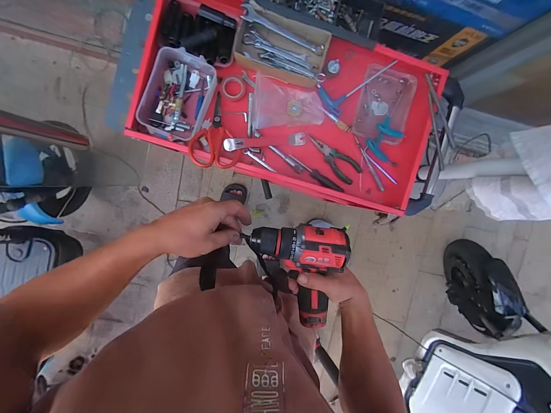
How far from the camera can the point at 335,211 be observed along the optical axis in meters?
1.28

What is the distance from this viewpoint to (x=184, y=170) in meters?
1.23

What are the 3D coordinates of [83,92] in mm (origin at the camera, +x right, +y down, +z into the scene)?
(-866, -513, 1161)

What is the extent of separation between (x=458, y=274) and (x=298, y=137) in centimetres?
110.8

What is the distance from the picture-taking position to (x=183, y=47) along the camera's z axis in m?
0.55

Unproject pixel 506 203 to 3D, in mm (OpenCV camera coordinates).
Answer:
(560, -8, 626)

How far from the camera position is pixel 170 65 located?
0.58 m

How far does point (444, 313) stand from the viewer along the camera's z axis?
1.33m

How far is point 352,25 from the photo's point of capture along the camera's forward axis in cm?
60.8

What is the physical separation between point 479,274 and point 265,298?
1.08m

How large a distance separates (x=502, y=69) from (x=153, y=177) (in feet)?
4.47

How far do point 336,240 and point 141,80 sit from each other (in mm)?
509

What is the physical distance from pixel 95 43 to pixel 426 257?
184.6 centimetres

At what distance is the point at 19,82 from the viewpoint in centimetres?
111.1

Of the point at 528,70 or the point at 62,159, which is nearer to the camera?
the point at 528,70

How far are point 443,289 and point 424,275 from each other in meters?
0.10

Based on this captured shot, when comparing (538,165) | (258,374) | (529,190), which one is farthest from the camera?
(529,190)

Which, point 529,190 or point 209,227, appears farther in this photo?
point 529,190

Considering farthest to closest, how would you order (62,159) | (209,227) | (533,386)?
(62,159)
(533,386)
(209,227)

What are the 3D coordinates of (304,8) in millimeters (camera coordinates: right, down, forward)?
(69, -460, 600)

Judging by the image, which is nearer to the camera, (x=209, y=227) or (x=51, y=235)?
(x=209, y=227)

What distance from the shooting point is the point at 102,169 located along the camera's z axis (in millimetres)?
1160

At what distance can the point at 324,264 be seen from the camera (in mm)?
372
